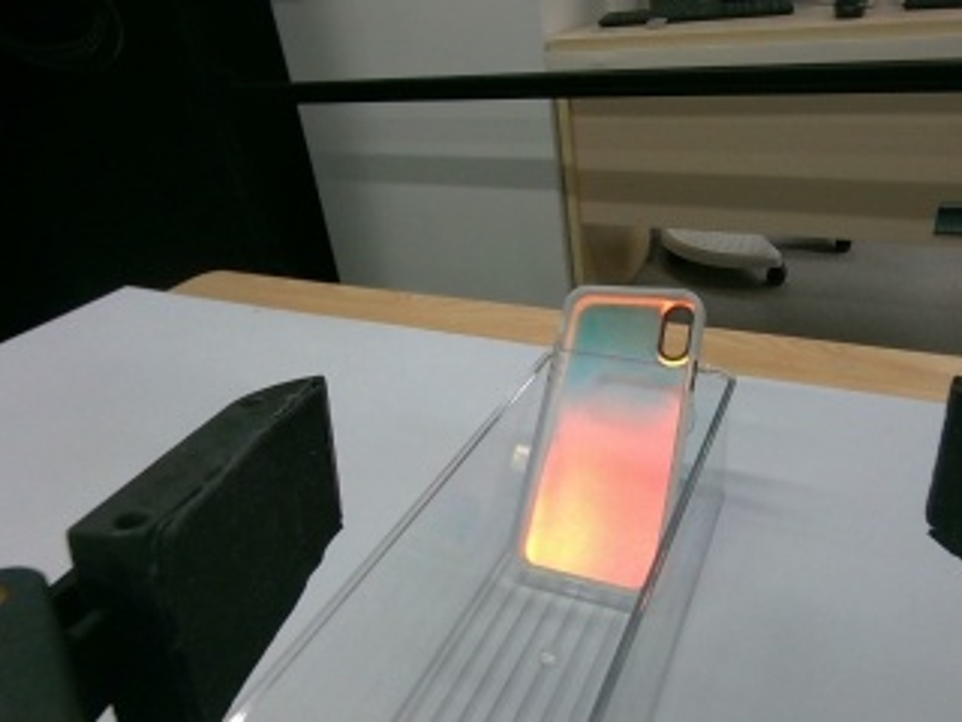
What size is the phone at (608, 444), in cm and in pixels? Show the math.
Physical size ≈ 14.3 cm
Opposite edges: (584, 577), (636, 290)
Apparent size = √((636 - 584)² + (577 - 290)²) = 292 px
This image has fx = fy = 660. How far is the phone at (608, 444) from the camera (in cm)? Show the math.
Depth = focal length × physical size / apparent size = 660 × 14.3 / 292 = 32.3 cm
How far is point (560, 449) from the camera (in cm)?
31.8
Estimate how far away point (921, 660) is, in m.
0.253
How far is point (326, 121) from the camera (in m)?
1.689
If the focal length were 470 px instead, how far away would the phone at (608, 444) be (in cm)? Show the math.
Depth = focal length × physical size / apparent size = 470 × 14.3 / 292 = 23.0 cm
